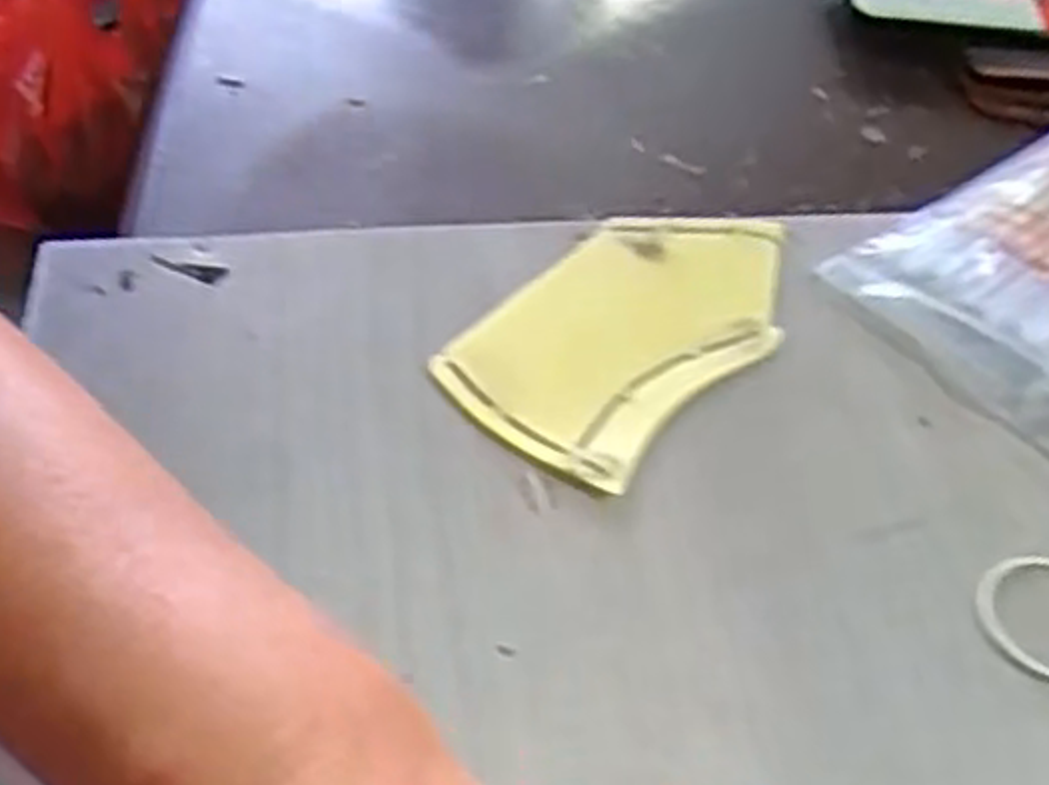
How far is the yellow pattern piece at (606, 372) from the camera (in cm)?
44.0
